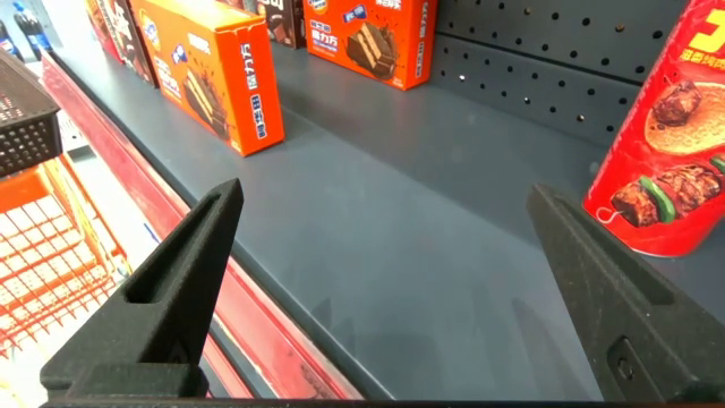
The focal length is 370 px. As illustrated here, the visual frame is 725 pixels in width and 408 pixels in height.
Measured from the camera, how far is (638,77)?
0.287m
